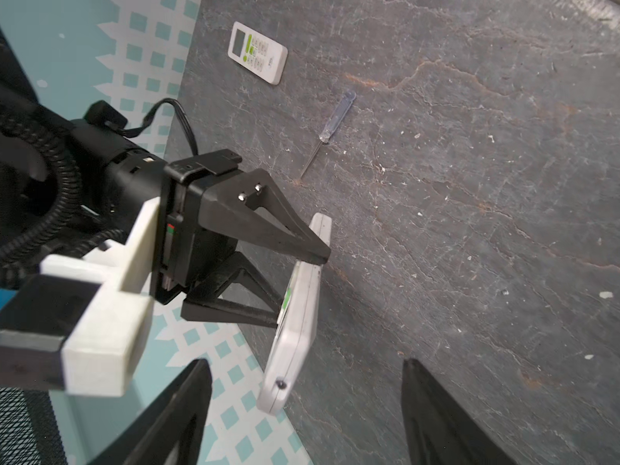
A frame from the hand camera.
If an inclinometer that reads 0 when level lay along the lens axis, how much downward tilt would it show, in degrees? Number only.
50
